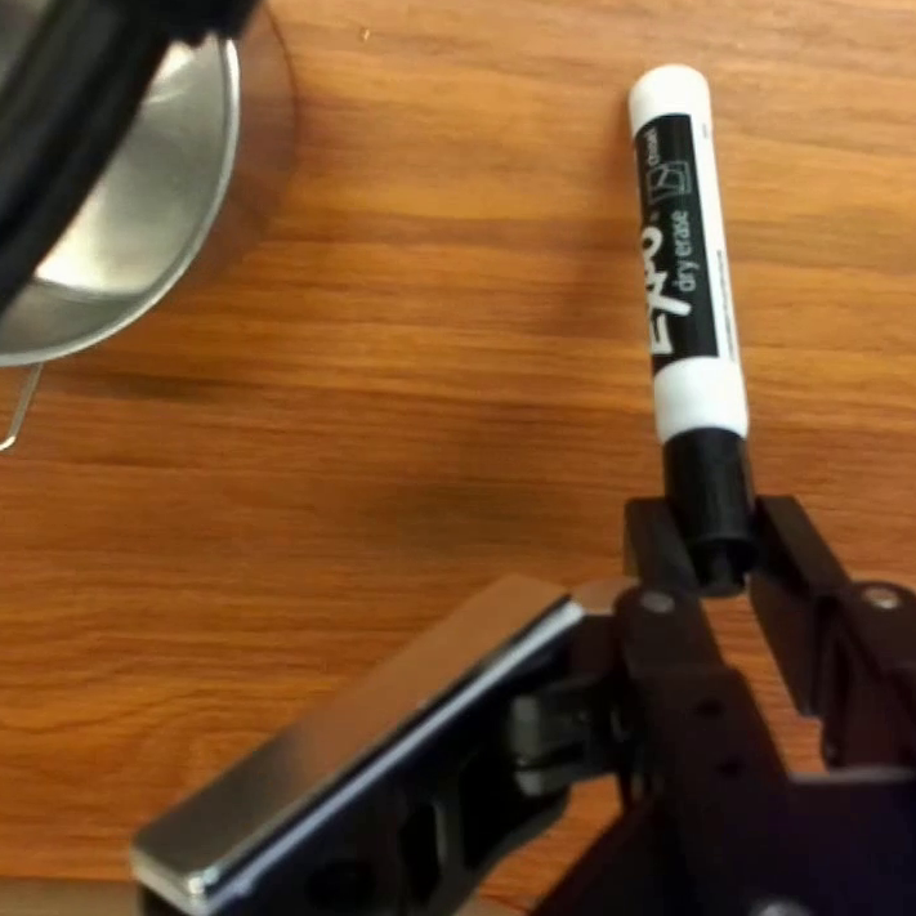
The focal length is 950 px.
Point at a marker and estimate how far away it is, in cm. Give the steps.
Location: (701, 415)
Edge pixels: (650, 334), (735, 327)
Size in the image = sqrt((735 - 650)**2 + (334 - 327)**2) = 85 px
Actual size ~ 1.6 cm
Depth = focal length * actual size / size in the image = 950 * 1.6 / 85 = 17.9 cm
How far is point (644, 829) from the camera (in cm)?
8.7
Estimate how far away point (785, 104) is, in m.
0.239
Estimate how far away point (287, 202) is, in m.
0.239
